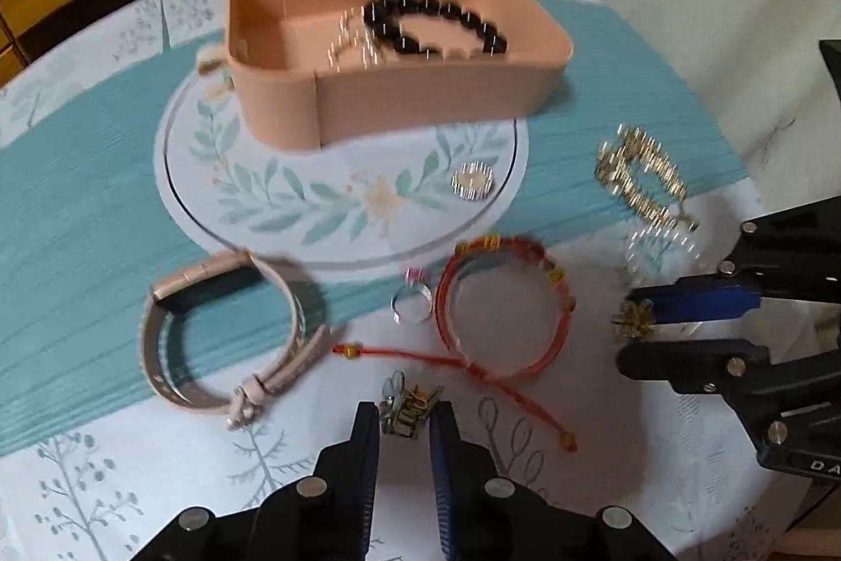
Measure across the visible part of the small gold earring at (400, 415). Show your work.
True size ≈ 1.9 cm
Edge pixels: (392, 435), (413, 387)
Size in pixels = √((413 − 392)² + (435 − 387)²) = 52 px
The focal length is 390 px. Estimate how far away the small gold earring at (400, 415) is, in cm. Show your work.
Depth = focal length × true size ÷ size in pixels = 390 × 1.9 ÷ 52 = 14.2 cm
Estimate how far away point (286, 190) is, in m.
0.162
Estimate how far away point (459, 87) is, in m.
0.153
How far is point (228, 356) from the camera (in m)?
0.142
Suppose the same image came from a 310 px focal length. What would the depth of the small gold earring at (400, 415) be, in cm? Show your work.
Depth = focal length × true size ÷ size in pixels = 310 × 1.9 ÷ 52 = 11.3 cm
